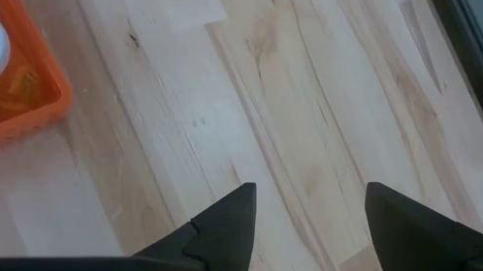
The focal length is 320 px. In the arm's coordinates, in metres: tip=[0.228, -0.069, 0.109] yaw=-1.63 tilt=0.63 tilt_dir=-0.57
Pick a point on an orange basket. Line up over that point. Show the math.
Orange basket: pixel (25, 101)
Spot straight below the gripper: (237, 195)
Gap right in the picture ≈ -0.117 m
Gap up in the picture ≈ 0.044 m
Picture right, in the arm's axes = (cos(yaw), sin(yaw)) = (cos(-1.63), sin(-1.63)) = (-0.059, -0.998)
Picture up, in the arm's axes = (-sin(yaw), cos(yaw)) = (0.998, -0.059)
Move = gap right × picture right + gap up × picture up = -0.117 × (-0.059, -0.998) + 0.044 × (0.998, -0.059) = (0.051, 0.114) m
New position = tip + move = (0.228, -0.069) + (0.051, 0.114) = (0.279, 0.045) m
Length of the move = √(0.051² + 0.114²) = 0.125 m
Already lined up (within 0.02 m)? 0.125 ≥ 0.02, so no
